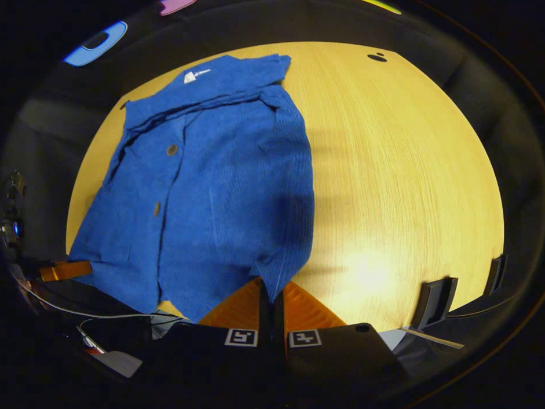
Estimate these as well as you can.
Point (277,258) sits one hundred seventy-one millimetres from the camera.
From point (277,258) to point (260,176) it is one hundred five millimetres.
The estimated depth of point (144,103) from the camera is three hundred four millimetres.
In this image, the depth of point (421,189) is roughly one hundred seventy-nine millimetres.
Straight-line distance, point (144,103) to point (408,218): five hundred sixty-eight millimetres.
The depth at point (260,176) is two hundred twelve millimetres.
The depth of point (408,218) is one hundred seventy-four millimetres.
